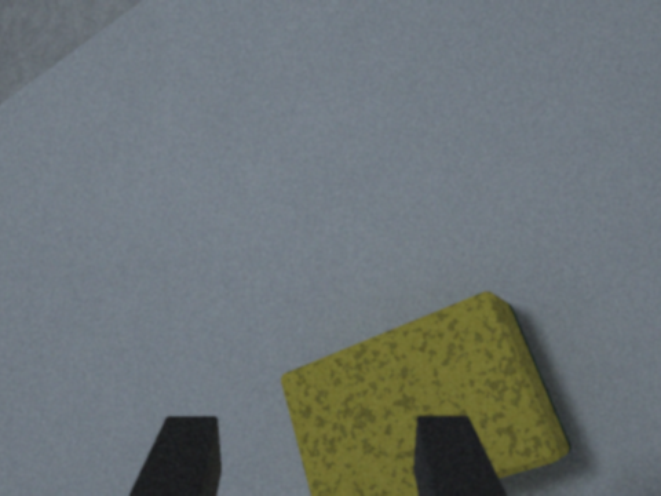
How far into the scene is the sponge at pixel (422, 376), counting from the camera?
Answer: That's 21.6 centimetres.
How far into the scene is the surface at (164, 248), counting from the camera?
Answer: That's 32.7 centimetres.
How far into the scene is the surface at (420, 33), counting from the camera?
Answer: That's 28.3 centimetres.
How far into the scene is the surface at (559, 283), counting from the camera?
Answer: That's 23.4 centimetres.
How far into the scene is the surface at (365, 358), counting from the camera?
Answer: That's 22.7 centimetres.
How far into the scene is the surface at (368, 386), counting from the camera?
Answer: That's 22.4 centimetres.
